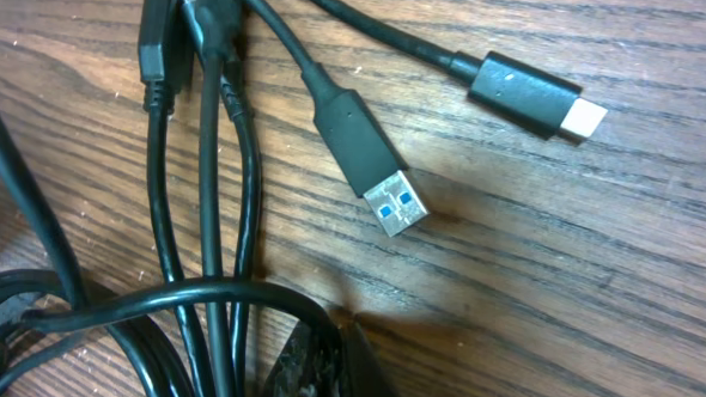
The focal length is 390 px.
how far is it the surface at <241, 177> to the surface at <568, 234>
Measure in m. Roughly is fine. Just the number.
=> 0.09
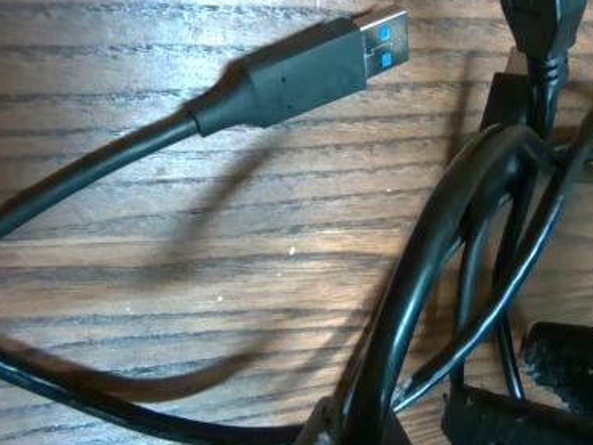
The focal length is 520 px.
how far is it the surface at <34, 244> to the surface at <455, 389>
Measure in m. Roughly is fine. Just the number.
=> 0.11
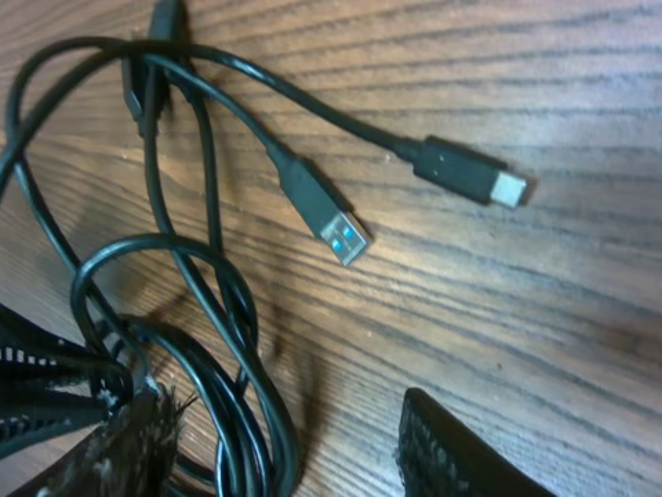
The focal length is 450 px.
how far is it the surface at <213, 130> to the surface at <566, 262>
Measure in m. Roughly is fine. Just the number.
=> 0.13
